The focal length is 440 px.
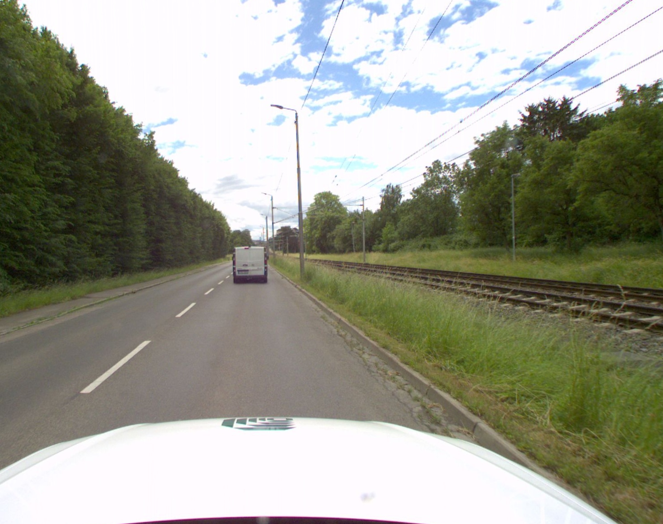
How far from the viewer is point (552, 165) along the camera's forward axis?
1307 inches

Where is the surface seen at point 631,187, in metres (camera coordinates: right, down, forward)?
(16.41, -4.18, 28.13)

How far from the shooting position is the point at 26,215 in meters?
14.7

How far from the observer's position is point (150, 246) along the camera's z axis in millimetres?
36210

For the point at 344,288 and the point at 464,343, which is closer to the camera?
the point at 464,343

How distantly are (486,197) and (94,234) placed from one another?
102 ft

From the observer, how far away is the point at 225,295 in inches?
597

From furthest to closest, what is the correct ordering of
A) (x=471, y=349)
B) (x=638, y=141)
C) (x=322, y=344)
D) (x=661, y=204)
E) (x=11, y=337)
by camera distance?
(x=661, y=204), (x=638, y=141), (x=11, y=337), (x=322, y=344), (x=471, y=349)

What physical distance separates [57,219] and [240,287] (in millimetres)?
9872

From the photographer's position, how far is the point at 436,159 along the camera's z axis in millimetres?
73369

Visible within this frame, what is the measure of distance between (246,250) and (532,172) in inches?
888

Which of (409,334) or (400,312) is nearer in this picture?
(409,334)

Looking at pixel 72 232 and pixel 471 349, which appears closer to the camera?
pixel 471 349

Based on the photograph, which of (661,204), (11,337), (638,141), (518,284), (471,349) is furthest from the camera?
(661,204)

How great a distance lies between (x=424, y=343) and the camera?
22.9ft

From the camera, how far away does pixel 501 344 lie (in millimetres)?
5914

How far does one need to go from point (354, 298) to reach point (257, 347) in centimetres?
474

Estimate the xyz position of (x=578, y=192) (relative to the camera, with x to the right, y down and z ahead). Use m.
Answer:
(15.87, -4.60, 32.44)

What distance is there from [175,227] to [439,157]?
148 feet

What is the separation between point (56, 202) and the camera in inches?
717

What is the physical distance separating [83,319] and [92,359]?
5.14 m

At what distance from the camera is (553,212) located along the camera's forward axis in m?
33.9

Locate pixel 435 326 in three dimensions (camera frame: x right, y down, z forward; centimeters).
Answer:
(147, 95, 692)
